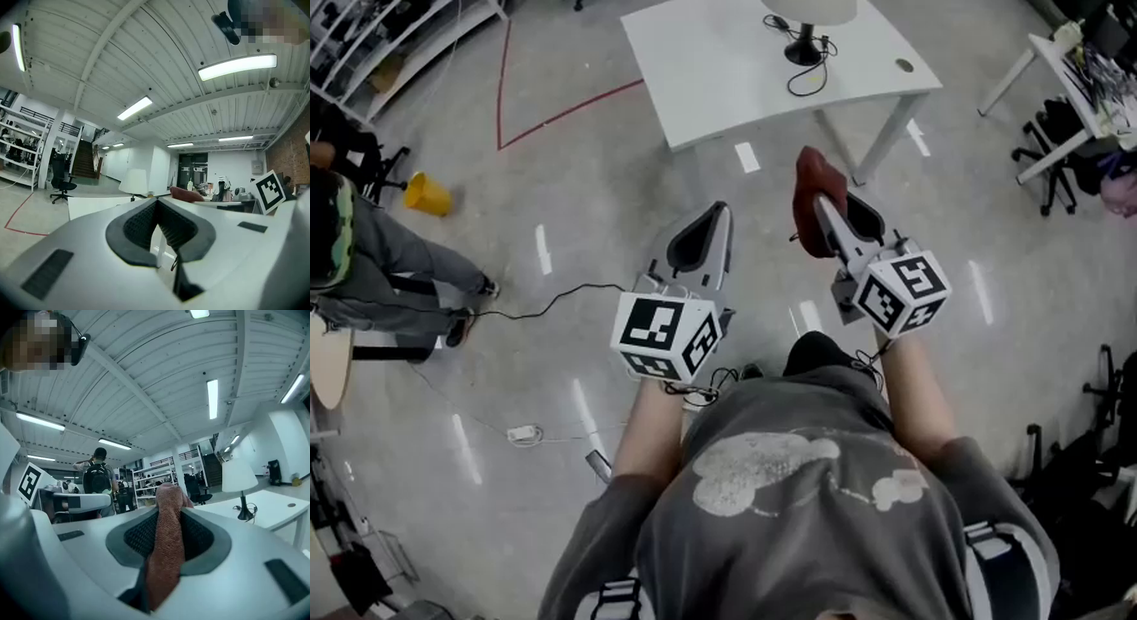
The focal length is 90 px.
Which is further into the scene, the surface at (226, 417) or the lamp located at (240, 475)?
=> the surface at (226, 417)
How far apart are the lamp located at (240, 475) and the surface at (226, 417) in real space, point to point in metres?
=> 3.48m
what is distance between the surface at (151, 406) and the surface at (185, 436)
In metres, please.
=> 2.33m
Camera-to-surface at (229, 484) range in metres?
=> 0.40m
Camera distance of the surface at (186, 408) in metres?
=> 2.18m
